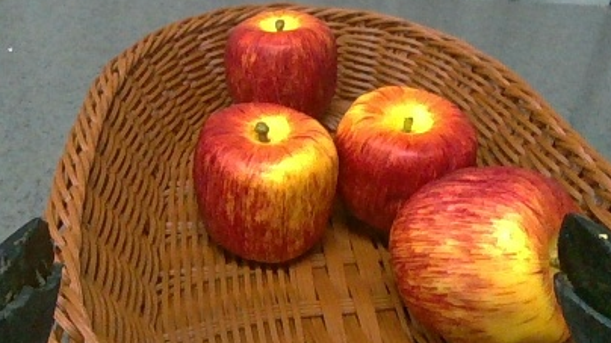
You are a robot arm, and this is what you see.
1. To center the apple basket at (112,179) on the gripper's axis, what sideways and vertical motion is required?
left 2.7 inches, then down 4.2 inches
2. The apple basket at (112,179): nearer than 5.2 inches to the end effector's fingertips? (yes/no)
no
